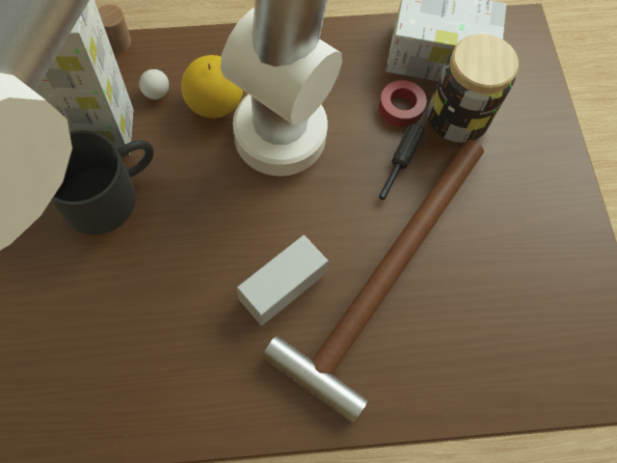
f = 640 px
The distance from the camera to the cylinder at pixel column 115, row 27 is 75.4cm.
The hammer at pixel column 370, row 297 appears at a camera distance of 66.0cm.
The camera sees the box at pixel column 282, row 280 at a depth of 64.3cm.
The z-distance from the camera to the spot at pixel column 221, row 403 is 63.5cm.
Seen from the camera, the spot at pixel column 208, row 111 lies at a depth of 72.5cm.
Of the spot at pixel column 340, row 330 and the spot at pixel column 474, row 21, the camera is closer to the spot at pixel column 340, row 330.
